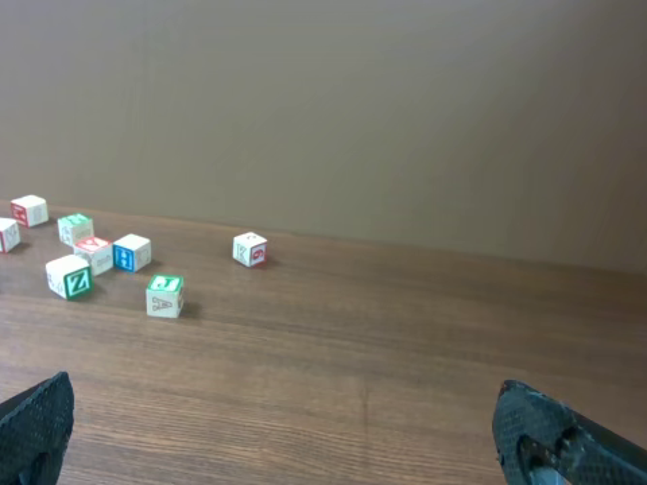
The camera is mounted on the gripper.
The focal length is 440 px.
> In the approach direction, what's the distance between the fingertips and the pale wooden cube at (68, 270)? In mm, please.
~306 millimetres
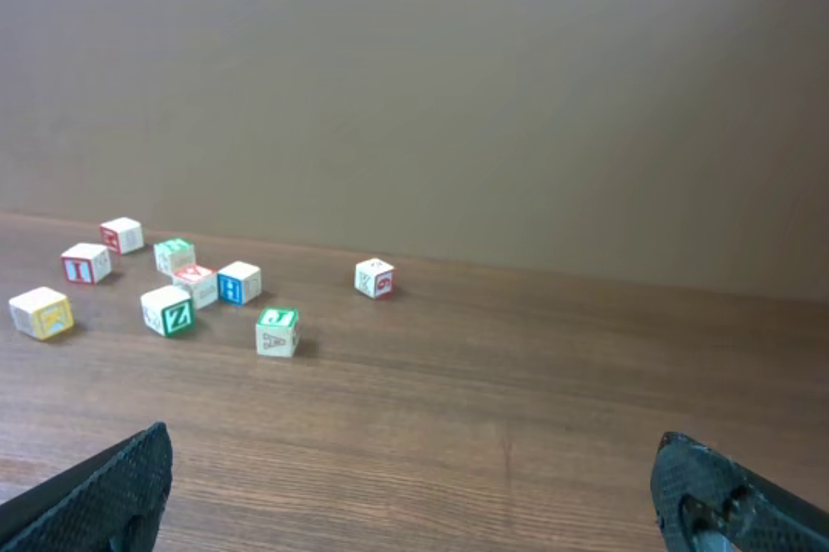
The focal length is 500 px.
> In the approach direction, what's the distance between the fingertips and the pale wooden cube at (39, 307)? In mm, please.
~282 millimetres
